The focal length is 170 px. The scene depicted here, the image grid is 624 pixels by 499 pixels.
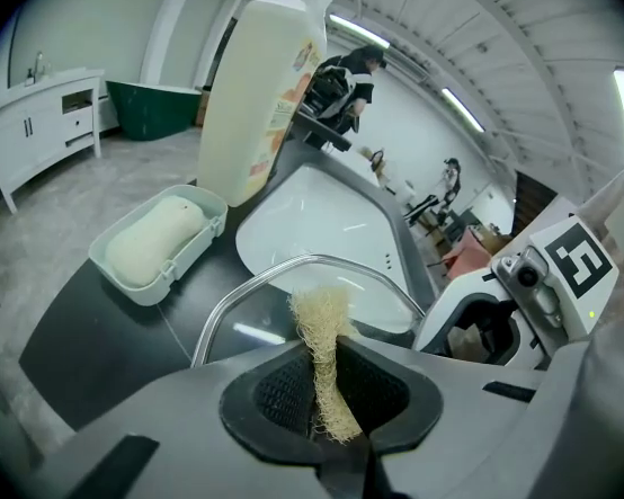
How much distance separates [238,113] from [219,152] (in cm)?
4.7

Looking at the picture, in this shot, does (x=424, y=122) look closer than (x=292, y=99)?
No

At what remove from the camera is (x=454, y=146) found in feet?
9.929

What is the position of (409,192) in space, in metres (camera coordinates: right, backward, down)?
(2.313, -3.633, -1.401)

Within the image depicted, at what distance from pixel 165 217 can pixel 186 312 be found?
3.17 inches

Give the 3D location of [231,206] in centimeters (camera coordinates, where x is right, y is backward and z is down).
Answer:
(-10.4, -20.8, -5.5)

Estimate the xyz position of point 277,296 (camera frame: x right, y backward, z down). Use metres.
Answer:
(-0.033, -0.159, 0.045)

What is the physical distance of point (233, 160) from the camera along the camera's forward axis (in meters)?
0.167

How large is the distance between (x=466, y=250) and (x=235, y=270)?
2813 mm

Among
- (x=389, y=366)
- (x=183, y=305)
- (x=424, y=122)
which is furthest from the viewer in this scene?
(x=424, y=122)

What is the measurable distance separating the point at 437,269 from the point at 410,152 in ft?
9.252

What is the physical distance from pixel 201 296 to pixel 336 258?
0.157 metres

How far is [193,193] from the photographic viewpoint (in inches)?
6.51

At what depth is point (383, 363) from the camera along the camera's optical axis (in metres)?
0.069

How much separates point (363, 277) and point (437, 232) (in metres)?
4.211

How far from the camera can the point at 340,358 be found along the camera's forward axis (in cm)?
9.4

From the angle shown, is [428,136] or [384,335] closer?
[384,335]

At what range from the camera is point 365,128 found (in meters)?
3.415

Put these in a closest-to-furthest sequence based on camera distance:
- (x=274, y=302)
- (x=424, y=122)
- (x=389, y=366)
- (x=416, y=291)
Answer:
1. (x=389, y=366)
2. (x=274, y=302)
3. (x=416, y=291)
4. (x=424, y=122)

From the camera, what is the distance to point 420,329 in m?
0.114

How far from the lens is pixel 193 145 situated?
5.416 ft

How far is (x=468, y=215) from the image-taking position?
303.1 cm
